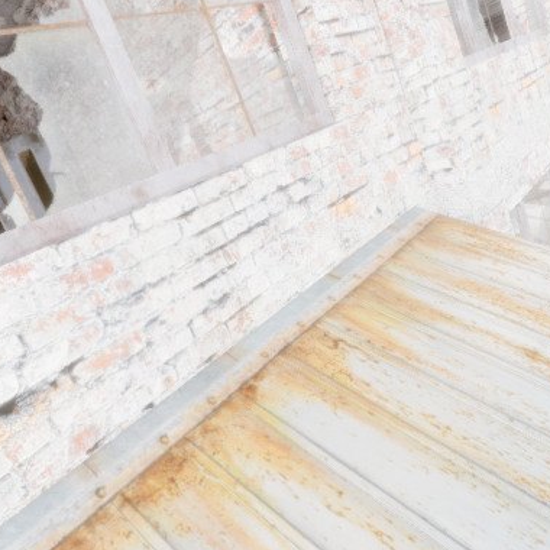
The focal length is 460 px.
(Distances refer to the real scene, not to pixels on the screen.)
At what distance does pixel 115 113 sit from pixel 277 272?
355cm

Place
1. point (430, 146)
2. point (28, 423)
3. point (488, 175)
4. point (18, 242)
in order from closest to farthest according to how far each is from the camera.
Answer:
point (28, 423) → point (18, 242) → point (430, 146) → point (488, 175)

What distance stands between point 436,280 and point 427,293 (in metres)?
0.14

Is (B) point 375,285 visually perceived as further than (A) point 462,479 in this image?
Yes

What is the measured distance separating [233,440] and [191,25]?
3.38 metres

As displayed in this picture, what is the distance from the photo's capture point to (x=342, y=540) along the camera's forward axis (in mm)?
1362

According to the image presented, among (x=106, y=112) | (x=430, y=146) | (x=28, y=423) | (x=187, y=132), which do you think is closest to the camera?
(x=28, y=423)

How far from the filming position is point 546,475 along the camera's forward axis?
5.27 feet

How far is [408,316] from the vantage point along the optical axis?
224 cm

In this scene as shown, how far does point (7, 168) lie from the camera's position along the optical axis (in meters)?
5.74

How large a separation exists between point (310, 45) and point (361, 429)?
217 centimetres

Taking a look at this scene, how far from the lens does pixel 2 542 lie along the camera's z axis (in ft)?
4.09

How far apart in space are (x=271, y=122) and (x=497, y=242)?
1.83 metres

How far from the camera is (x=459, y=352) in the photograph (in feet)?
6.75

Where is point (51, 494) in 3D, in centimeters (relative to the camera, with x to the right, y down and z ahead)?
(-70, 69, 138)

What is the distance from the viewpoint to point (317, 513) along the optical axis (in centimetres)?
142

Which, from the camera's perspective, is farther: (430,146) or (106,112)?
(106,112)

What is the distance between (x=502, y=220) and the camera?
12.2ft

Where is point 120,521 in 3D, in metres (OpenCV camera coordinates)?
(-0.46, 0.74, 1.33)

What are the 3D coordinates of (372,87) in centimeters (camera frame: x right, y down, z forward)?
(59, -118, 300)

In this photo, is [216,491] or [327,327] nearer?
[216,491]

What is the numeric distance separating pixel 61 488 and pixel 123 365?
1.42 ft

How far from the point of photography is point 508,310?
2.32 meters
